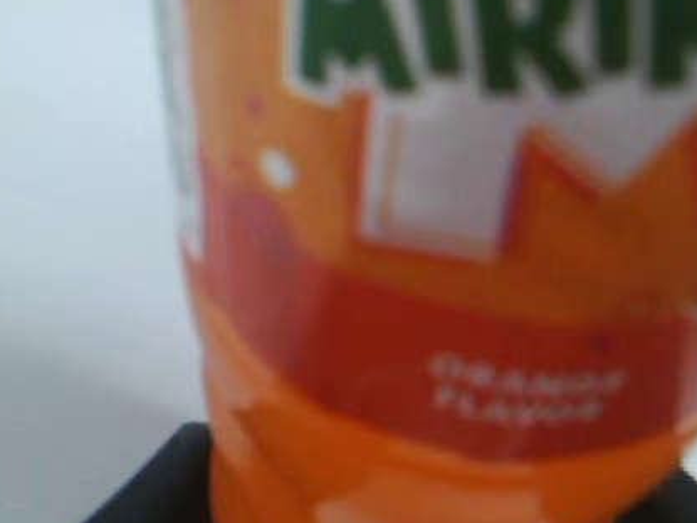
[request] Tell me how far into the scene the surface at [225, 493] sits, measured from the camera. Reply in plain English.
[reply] I'd say 11.1 cm.
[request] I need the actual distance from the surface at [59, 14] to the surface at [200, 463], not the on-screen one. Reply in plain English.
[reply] The distance is about 21.6 cm.
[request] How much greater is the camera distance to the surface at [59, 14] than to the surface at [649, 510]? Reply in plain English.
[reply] 18.4 cm.
